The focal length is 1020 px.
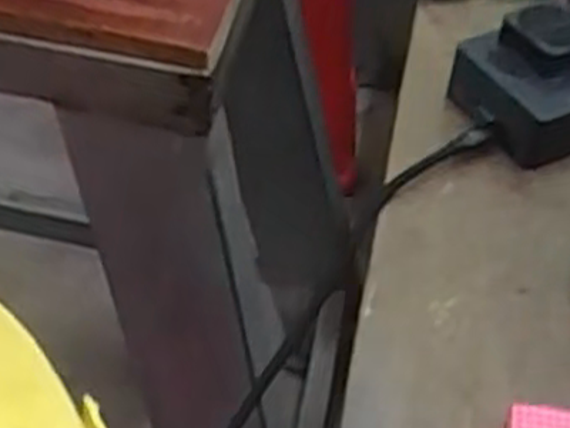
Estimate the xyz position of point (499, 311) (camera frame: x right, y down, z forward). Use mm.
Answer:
(93, 42, 434)

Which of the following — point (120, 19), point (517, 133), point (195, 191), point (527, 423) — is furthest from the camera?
point (195, 191)

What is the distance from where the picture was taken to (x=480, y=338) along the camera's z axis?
0.423 meters

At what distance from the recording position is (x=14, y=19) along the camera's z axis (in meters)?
0.627

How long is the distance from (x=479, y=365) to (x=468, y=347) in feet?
0.034

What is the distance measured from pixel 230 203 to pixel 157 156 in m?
0.084

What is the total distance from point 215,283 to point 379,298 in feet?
1.065

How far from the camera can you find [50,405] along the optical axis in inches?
10.51

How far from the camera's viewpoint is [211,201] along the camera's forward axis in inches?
27.16

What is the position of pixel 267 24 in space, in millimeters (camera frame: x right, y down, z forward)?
(-14, -152, 824)

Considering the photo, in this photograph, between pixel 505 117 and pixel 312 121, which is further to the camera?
pixel 312 121

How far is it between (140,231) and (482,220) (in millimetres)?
320

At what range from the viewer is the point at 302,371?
1.195 metres

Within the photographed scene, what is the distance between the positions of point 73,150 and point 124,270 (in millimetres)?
113

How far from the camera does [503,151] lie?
0.506 m

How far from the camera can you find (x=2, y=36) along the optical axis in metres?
0.631

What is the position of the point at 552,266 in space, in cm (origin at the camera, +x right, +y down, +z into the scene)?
(12.1, 2.3, 45.2)

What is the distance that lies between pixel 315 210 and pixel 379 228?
2.113 ft

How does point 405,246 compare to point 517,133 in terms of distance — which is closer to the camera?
point 405,246

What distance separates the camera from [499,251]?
17.93 inches

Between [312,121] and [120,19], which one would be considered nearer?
[120,19]

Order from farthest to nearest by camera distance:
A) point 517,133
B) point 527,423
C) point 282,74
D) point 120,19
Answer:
point 282,74
point 120,19
point 517,133
point 527,423

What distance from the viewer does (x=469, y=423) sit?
15.48 inches
